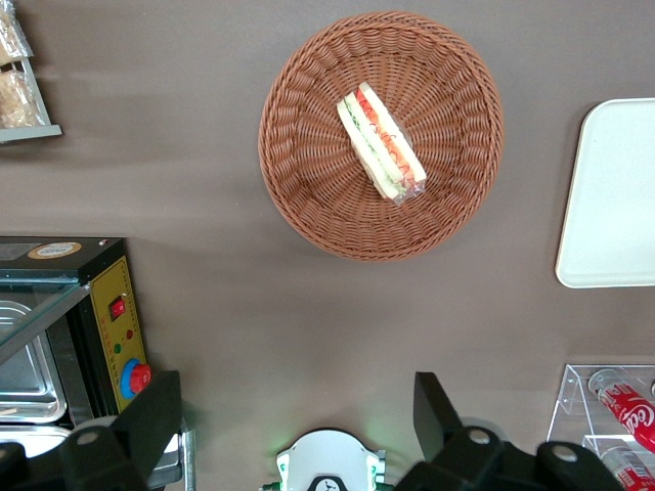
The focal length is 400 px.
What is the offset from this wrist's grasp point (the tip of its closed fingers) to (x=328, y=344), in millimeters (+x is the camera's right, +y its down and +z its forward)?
(8, 100, 484)

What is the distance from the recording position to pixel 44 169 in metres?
0.548

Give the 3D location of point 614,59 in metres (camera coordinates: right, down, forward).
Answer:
(0.352, -0.236, 0.489)

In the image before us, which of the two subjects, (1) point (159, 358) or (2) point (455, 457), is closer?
(2) point (455, 457)

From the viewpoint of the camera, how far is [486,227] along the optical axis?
22.49 inches

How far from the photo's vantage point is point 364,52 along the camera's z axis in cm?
47.5

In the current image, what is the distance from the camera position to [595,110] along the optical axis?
0.505 meters

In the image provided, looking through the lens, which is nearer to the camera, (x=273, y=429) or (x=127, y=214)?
(x=127, y=214)

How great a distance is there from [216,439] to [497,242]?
598mm

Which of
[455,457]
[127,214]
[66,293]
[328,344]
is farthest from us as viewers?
[328,344]

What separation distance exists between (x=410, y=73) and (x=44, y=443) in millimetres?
730

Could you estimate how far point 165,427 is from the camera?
0.438ft

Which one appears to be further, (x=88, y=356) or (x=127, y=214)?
(x=127, y=214)

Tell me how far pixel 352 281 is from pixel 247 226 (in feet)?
0.583

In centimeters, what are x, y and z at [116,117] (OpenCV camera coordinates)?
(-28.3, -17.7, 52.2)

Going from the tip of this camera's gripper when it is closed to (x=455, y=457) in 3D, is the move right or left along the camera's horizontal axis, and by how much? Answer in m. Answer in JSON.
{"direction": "right", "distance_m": 0.043}

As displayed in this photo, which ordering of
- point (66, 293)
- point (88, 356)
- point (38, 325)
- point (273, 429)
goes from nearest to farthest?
point (38, 325) < point (66, 293) < point (88, 356) < point (273, 429)

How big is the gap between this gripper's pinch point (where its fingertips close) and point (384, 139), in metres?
0.333

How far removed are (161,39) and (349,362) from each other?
53.7cm

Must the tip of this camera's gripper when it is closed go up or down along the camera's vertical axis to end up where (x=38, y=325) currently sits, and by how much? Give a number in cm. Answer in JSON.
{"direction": "down", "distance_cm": 2.5}

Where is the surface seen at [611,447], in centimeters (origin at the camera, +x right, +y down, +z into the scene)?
(45.8, 32.1, 64.4)

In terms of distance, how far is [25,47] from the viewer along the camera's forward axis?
0.466 meters

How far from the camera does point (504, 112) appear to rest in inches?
20.21

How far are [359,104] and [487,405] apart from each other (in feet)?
1.809

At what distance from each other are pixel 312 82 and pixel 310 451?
579mm

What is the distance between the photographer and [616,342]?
0.639m

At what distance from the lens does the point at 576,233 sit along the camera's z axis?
571 mm
